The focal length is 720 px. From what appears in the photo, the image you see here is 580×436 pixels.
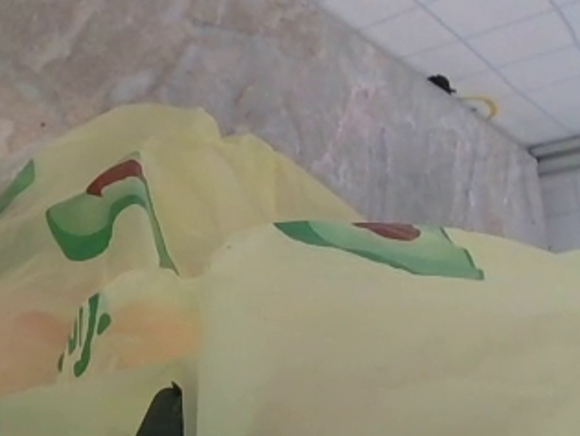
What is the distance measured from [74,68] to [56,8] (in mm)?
30

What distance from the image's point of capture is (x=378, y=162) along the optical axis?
0.554m

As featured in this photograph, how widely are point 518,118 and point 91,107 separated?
1.928 feet

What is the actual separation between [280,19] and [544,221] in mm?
471

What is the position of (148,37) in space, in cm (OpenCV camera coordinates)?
(-7.6, -9.6, 37.5)

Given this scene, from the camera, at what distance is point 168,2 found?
39.3 centimetres

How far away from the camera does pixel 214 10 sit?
1.397 ft

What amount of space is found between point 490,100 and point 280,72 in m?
0.361

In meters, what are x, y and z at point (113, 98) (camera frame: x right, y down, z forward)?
(-0.087, -0.059, 0.346)

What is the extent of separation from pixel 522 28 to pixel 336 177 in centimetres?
24.1

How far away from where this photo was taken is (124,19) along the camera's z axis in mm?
363

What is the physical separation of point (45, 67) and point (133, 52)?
0.197 feet

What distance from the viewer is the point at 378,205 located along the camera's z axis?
0.544m

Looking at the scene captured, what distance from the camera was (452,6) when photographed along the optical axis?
1.922 ft

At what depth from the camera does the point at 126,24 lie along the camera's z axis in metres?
0.362

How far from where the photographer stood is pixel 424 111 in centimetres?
63.8

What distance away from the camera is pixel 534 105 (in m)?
0.781

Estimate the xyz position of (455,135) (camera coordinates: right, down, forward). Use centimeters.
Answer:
(14.9, -7.6, 68.4)
